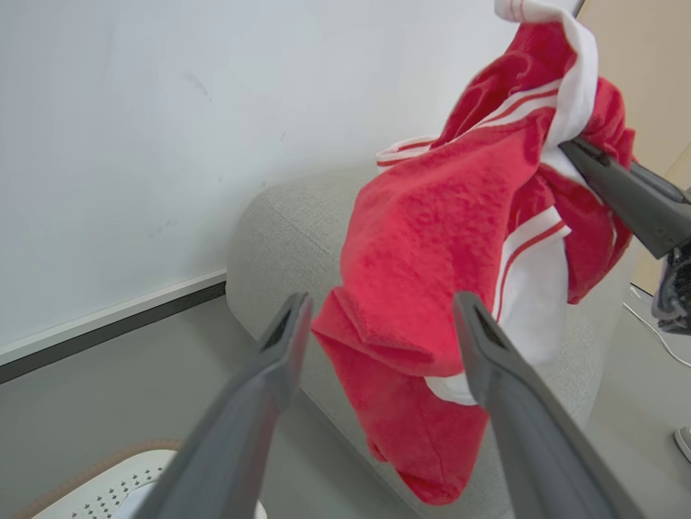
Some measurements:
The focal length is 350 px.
Q1. Figure out the depth difference between the point at (223, 233) and the closer point at (211, 58)
Answer in a sentence.
A1. From the viewpoint, the point at (223, 233) is farther than the point at (211, 58) by approximately 19.5 cm.

Q2. Tell me how far into the scene the point at (81, 232) sits, measured from the camera. Answer in a sentence.
A2. The point at (81, 232) is at a depth of 52.2 cm.

Q3. What is the distance between the camera and the point at (198, 246)? Answer in a sentence.
A3. From the lens, the point at (198, 246) is about 68.9 cm away.

Q4. Determine whether the point at (463, 192) is positioned farther from the camera than the point at (304, 140).
A4. No

Q5. Does the point at (504, 159) lie beyond 20 cm of the camera?
A5. No

Q6. Find the real distance, not the image one, between the point at (463, 192) and the point at (304, 140). Answer in a sentence.
A6. In the real scene, the point at (463, 192) and the point at (304, 140) are separated by 62.3 cm, point to point.

